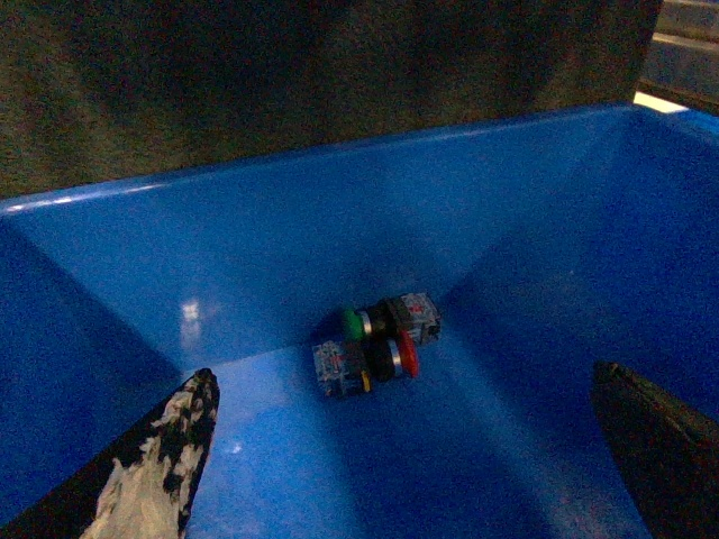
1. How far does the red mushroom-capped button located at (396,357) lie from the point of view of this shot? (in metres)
0.33 m
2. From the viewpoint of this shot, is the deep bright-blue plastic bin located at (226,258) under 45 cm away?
yes
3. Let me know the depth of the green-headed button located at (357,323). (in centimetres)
35 cm
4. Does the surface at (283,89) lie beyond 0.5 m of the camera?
no
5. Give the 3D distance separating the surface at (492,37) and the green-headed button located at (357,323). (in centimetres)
22 cm
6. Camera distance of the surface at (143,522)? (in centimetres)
7 cm
